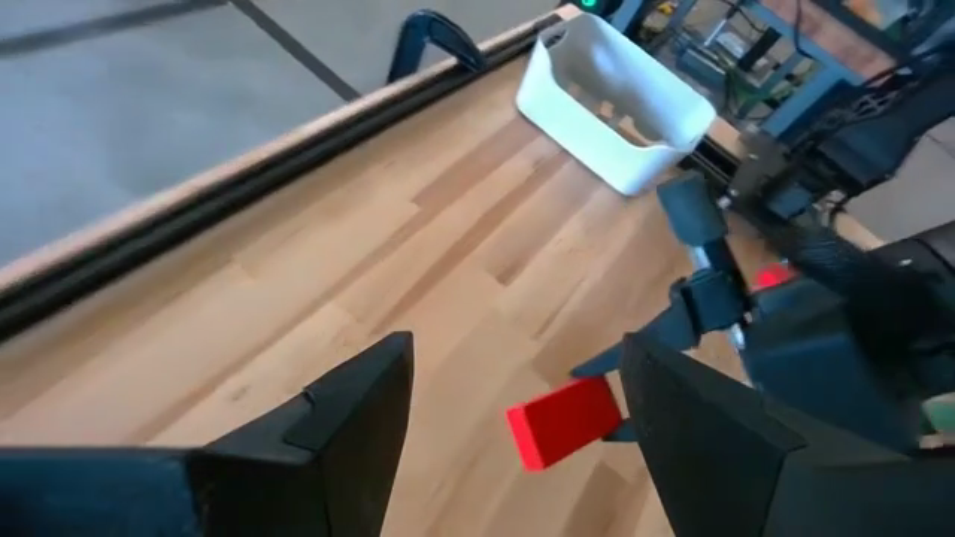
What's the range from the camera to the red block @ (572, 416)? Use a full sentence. The scene depth at the red block @ (572, 416) is 9.6 inches.
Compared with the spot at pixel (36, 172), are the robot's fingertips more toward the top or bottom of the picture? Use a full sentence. The robot's fingertips are closer to the bottom edge than the spot at pixel (36, 172).
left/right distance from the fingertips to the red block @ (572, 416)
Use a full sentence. The TCP must translate sideways to align with the red block @ (572, 416), by 1.4 inches right.
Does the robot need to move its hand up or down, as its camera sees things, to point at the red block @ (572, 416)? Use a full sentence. For the fingers to point right at the red block @ (572, 416), the wrist-cam view says move down.
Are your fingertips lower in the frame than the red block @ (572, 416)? No.
